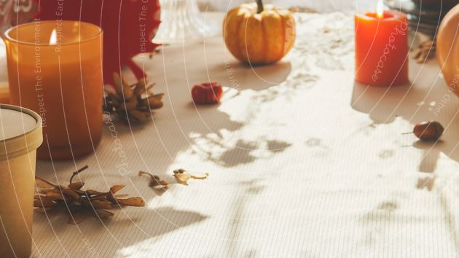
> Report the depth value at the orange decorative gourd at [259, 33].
In camera coordinates, the orange decorative gourd at [259, 33] has a depth of 1.31 m.
